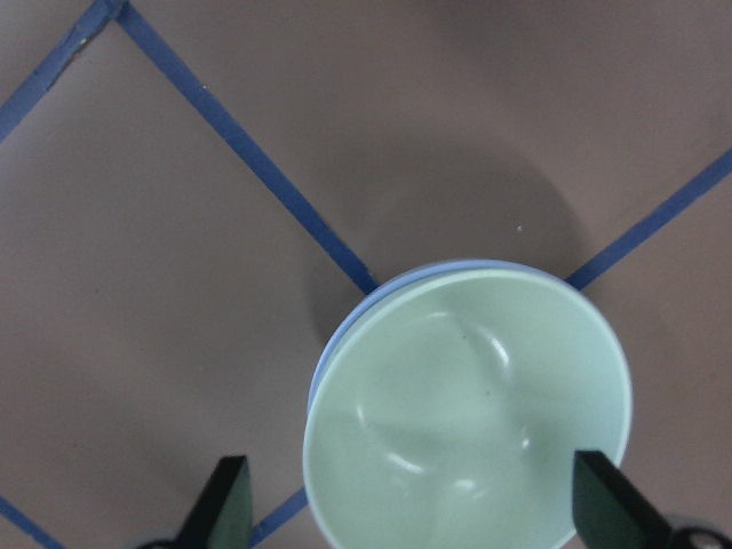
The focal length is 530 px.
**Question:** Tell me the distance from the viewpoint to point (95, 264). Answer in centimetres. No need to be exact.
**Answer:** 26 cm.

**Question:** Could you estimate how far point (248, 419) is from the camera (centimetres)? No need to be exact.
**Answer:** 29 cm.

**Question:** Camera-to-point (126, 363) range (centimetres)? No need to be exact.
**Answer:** 28 cm.

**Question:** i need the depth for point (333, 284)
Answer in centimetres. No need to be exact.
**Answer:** 27 cm.

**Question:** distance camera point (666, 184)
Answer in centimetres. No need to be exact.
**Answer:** 25 cm.

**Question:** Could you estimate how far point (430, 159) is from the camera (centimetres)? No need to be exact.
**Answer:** 25 cm.

